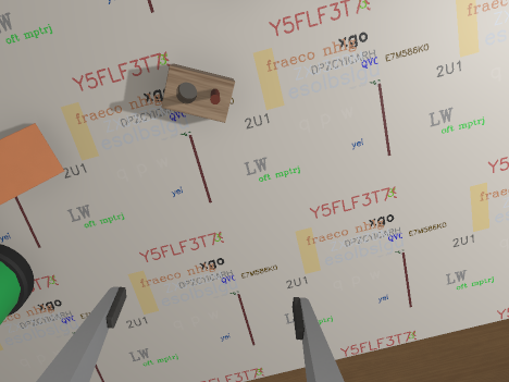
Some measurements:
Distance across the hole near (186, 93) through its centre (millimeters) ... 20 mm
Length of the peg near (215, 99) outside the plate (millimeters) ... 49 mm
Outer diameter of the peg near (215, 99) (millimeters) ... 8 mm
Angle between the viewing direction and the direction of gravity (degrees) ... 20°
